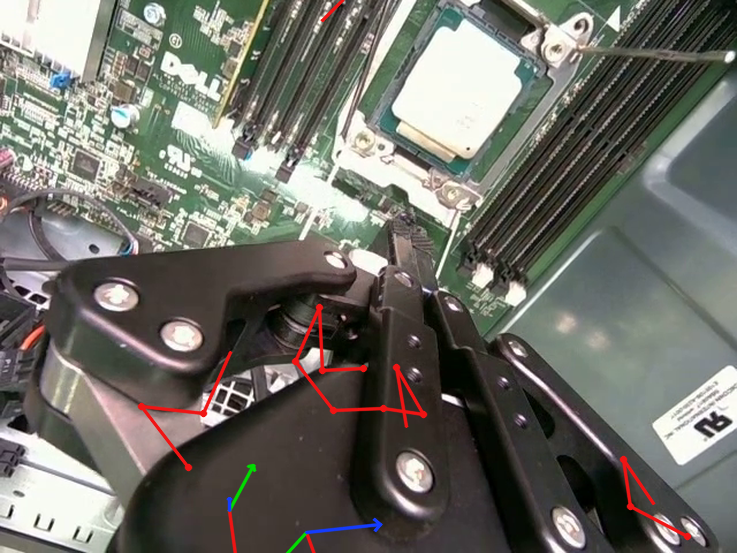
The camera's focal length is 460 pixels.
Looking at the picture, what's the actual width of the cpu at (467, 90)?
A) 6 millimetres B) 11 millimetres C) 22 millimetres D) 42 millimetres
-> D) 42 millimetres
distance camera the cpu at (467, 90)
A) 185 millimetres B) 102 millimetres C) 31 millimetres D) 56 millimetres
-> A) 185 millimetres
